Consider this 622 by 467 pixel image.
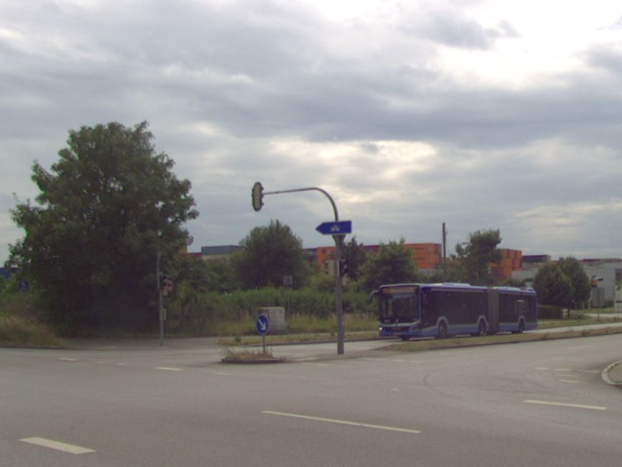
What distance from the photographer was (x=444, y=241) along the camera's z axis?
2413 inches

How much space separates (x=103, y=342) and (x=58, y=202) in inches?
275

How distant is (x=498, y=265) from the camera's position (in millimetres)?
67430

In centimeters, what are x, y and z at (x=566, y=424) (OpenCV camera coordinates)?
(342, 247, 988)

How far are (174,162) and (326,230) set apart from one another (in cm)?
1655

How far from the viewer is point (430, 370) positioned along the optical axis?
19143 millimetres

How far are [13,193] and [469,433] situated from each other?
35034 millimetres

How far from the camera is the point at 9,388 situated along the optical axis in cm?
1603

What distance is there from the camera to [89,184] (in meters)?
37.6

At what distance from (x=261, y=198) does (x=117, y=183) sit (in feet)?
49.6

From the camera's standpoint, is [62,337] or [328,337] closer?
[62,337]

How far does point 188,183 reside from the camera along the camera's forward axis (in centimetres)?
4067

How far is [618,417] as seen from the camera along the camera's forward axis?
416 inches

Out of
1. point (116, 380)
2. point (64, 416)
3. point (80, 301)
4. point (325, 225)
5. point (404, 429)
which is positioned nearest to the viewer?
point (404, 429)

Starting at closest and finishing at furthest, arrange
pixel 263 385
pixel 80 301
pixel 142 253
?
pixel 263 385 < pixel 142 253 < pixel 80 301

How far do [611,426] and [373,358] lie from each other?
14408 millimetres

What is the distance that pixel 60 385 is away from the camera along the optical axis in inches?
639

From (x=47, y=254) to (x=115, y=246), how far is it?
168 inches

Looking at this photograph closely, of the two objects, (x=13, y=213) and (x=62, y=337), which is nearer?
(x=62, y=337)

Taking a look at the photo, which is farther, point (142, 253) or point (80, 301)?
point (80, 301)

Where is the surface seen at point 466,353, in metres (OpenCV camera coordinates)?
(5.40, 4.04, 26.01)

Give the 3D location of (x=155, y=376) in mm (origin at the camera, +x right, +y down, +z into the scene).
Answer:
(-3701, 3320, 18237)

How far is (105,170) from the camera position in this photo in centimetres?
3892
